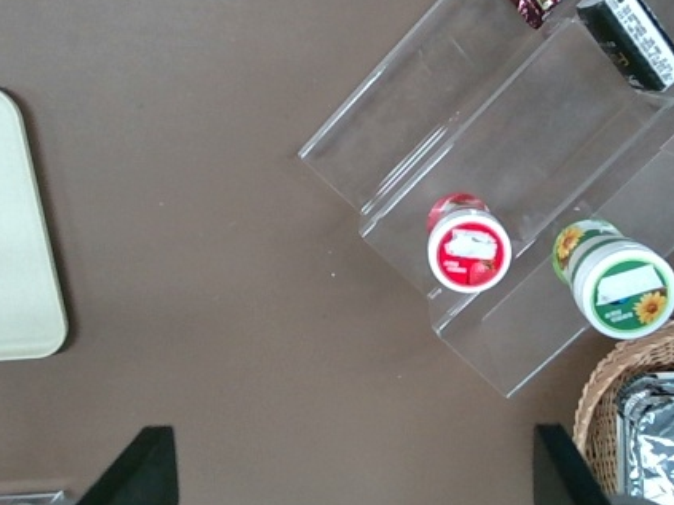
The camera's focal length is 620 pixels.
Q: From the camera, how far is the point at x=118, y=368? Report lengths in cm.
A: 64.8 cm
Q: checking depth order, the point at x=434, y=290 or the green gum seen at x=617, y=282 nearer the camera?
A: the green gum seen at x=617, y=282
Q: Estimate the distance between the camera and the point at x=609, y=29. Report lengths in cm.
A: 38.3 cm
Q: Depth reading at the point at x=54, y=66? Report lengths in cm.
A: 56.6 cm
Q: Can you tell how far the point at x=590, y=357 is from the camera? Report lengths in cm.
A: 59.0 cm
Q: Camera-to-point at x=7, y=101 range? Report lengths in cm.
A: 57.3 cm
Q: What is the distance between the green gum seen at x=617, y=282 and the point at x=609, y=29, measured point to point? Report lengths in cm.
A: 17.5 cm
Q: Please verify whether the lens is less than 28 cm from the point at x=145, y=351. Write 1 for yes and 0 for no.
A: 0
